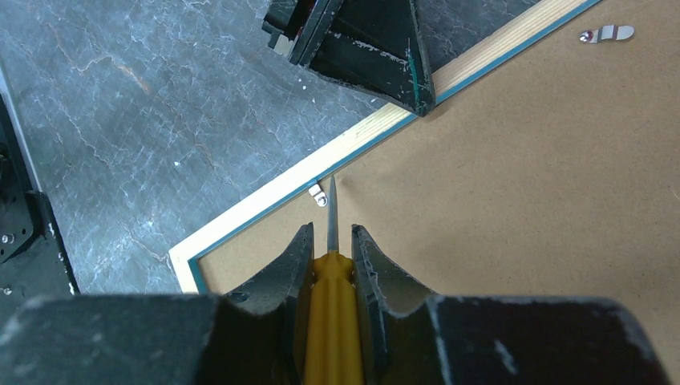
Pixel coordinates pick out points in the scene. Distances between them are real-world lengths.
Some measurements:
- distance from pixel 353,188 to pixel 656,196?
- 159 mm
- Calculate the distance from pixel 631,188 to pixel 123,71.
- 409 mm
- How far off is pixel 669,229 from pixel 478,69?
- 125 mm
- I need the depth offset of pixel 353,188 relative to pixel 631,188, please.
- 55 mm
